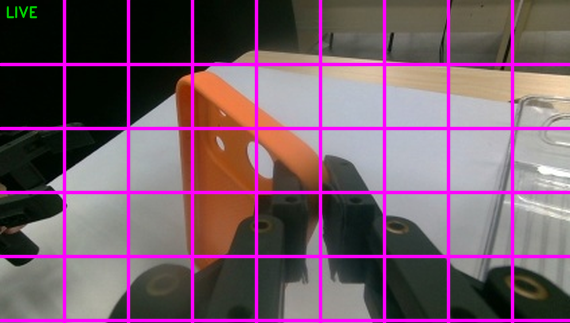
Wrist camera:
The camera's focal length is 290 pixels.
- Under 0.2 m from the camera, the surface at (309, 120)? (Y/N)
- N
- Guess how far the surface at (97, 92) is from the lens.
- Around 0.825 m
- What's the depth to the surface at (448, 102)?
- Around 0.357 m
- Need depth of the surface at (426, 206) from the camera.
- Around 0.269 m
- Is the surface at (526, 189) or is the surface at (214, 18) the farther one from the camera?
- The surface at (214, 18)
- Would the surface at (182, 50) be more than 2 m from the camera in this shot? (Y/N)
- N
